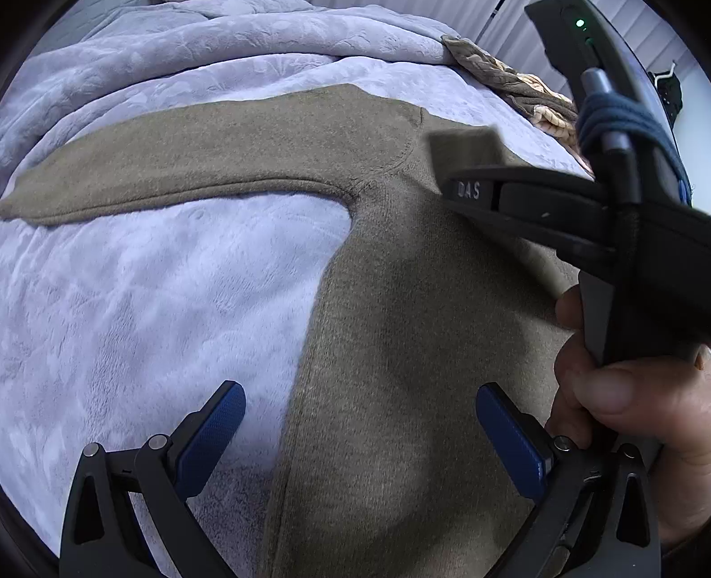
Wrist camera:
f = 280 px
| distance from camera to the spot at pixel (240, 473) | 91 millimeters |
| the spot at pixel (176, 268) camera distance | 127 millimeters |
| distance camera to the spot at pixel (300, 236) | 159 millimeters |
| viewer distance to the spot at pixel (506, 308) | 173 millimeters |
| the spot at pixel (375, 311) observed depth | 145 millimeters |
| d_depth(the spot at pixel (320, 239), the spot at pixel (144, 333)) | 56 millimeters |
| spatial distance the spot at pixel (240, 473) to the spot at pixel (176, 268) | 108 millimeters |
